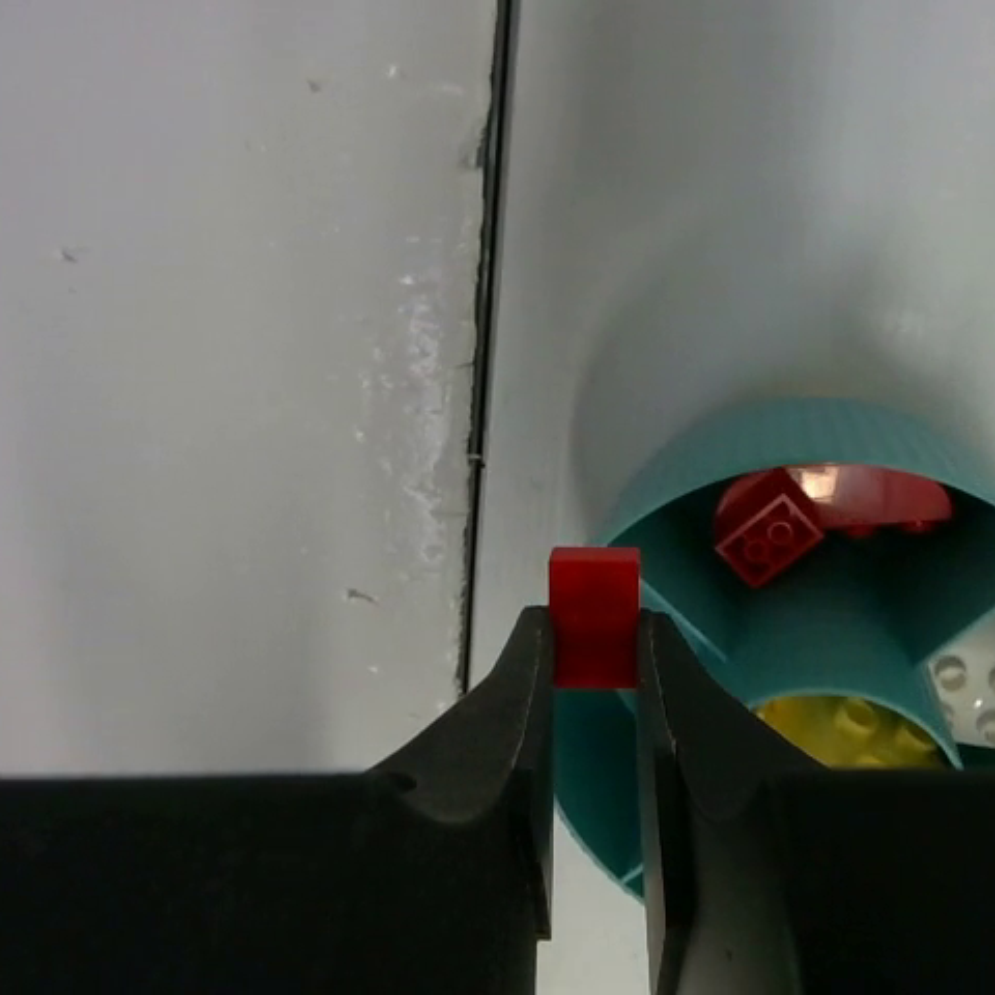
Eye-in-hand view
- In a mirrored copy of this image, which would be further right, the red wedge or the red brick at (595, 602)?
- the red brick
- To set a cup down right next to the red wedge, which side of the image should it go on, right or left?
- right
